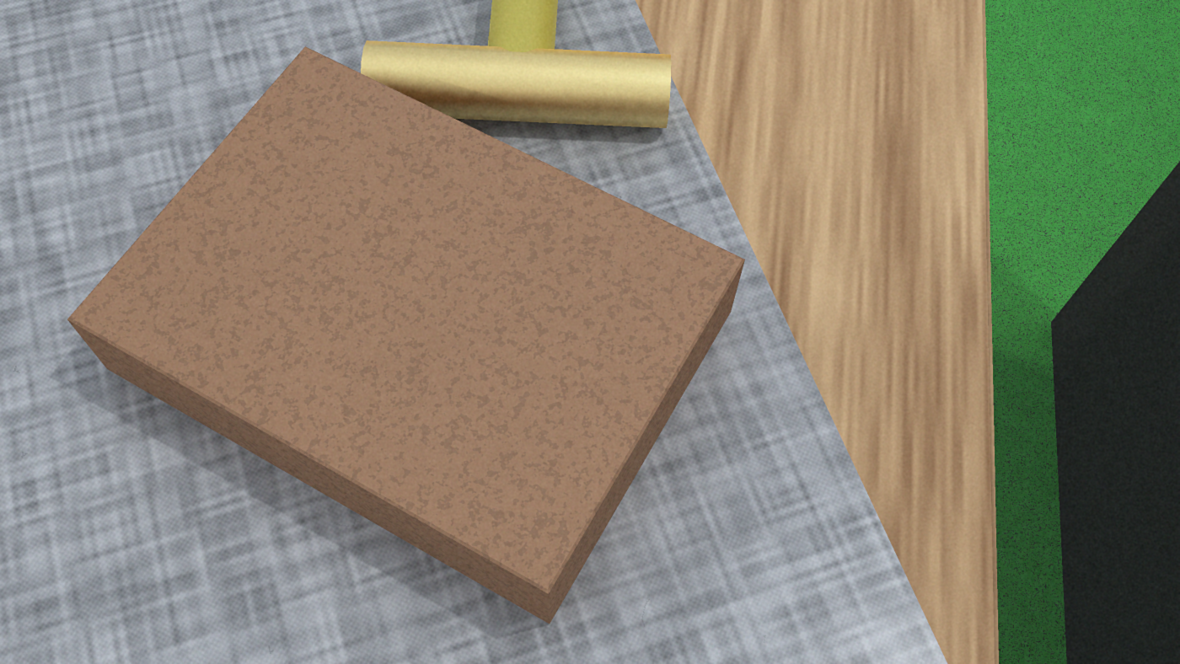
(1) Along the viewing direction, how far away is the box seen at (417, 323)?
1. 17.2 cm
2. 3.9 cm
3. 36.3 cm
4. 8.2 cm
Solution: 3
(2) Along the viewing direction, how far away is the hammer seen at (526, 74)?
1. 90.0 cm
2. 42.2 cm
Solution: 2
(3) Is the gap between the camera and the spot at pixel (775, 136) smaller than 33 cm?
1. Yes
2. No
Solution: 2
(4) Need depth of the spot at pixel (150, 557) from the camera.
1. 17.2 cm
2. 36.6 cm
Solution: 2
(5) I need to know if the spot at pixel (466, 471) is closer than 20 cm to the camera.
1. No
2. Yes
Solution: 1
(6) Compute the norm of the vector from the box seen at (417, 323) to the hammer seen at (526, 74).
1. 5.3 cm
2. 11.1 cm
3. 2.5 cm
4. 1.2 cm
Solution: 2
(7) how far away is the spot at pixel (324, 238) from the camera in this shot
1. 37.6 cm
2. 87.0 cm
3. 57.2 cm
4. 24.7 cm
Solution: 1
